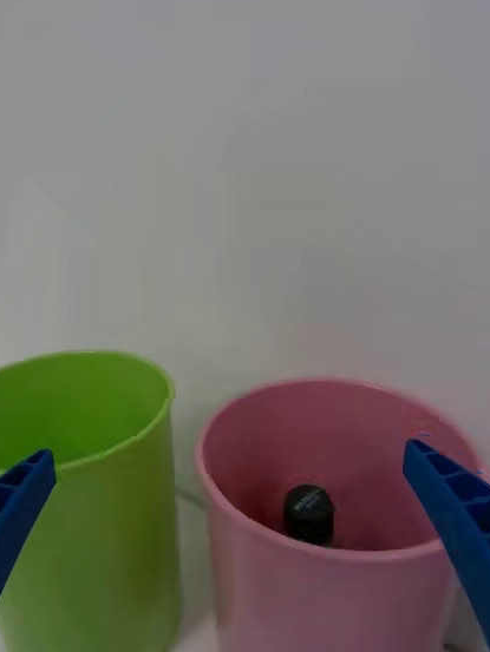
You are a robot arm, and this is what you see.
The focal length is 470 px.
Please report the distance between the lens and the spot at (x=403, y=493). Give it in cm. around 33.7 cm
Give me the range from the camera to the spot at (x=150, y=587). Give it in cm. around 34.0 cm
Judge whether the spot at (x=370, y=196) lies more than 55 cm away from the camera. nope
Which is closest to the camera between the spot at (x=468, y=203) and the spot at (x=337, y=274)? the spot at (x=468, y=203)
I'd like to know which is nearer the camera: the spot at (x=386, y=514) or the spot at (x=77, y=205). the spot at (x=386, y=514)
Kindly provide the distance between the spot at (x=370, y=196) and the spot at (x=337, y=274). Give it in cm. around 5.9 cm
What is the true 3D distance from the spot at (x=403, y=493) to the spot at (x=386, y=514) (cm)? around 2.8 cm
